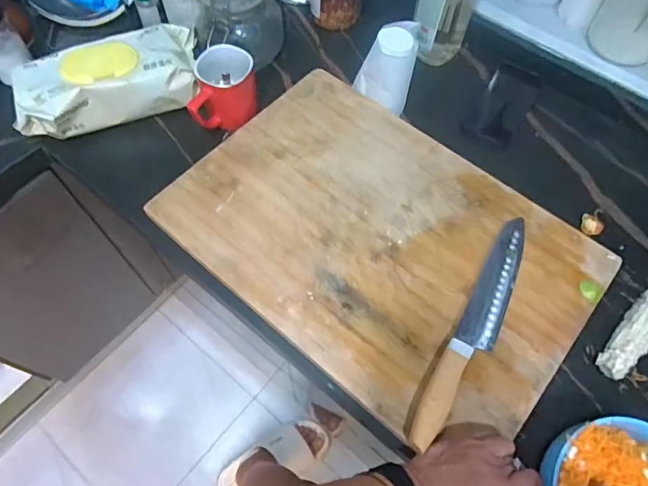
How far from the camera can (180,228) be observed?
1.879 ft

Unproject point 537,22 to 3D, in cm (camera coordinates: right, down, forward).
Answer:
(33.1, -34.1, 72.6)

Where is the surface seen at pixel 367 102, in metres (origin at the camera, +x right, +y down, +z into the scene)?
(0.064, -0.204, 0.679)

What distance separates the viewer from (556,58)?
27.47 inches

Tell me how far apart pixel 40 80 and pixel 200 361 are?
82.6cm

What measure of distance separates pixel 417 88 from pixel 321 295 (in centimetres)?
45.5

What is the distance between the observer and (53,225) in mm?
1378

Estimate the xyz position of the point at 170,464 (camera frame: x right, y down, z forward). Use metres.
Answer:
(-0.386, 0.557, 1.180)

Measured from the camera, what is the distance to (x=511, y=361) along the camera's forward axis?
0.509m

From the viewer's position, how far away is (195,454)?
117.2cm

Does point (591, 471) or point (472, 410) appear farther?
point (472, 410)

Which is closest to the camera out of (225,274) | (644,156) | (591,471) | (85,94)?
(591,471)

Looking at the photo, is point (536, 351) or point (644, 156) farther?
point (644, 156)

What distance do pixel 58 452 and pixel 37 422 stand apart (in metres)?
0.090

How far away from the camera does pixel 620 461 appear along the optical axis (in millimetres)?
427

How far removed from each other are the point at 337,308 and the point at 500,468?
22.0 cm

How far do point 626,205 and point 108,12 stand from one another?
801 millimetres

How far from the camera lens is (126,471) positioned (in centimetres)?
117.3

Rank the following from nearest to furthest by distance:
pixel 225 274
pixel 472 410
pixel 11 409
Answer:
pixel 472 410 → pixel 225 274 → pixel 11 409

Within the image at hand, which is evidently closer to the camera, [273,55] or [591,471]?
[591,471]

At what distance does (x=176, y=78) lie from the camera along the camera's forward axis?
0.636 meters

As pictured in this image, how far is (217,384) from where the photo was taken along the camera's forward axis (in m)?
1.228

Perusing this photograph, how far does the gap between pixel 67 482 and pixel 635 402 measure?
1226 millimetres
